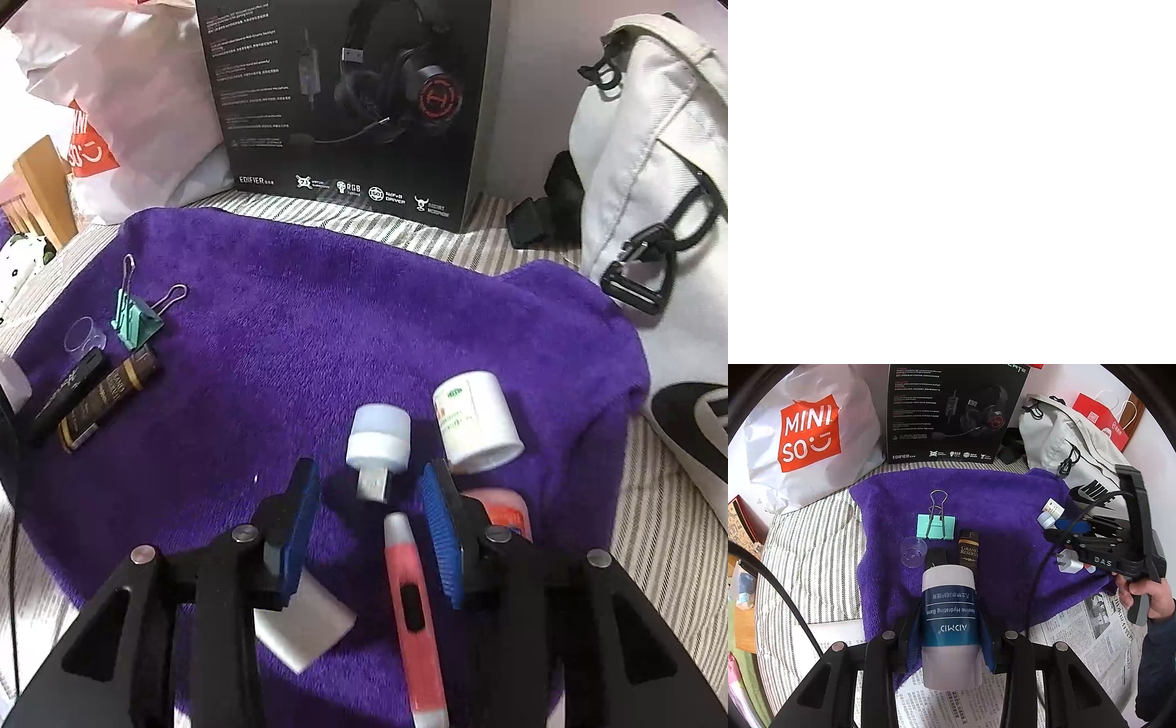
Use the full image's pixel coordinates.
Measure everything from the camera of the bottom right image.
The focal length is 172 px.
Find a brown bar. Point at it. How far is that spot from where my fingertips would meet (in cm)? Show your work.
Where the fingertips would meet: at (949, 603), depth ≈ 13.1 cm
Brown bar: at (968, 550), depth ≈ 18.2 cm
Ahead = object depth − fingertip depth = 18.2 − 13.1 = 5.1 cm
Right of the fingertips ≈ 2.1 cm
Down from the fingertips ≈ -4.3 cm
Total distance = √(ahead² + right² + down²) = √(5.1² + 2.1² + (-4.3)²) = 7.0 cm
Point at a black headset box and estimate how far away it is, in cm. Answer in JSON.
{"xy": [952, 411], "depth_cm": 19.6}
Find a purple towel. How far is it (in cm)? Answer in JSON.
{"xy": [1002, 498], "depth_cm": 24.9}
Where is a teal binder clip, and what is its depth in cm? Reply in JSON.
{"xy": [936, 526], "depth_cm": 18.7}
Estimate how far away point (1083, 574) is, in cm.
21.0
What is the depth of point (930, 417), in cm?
19.9
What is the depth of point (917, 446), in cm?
24.3
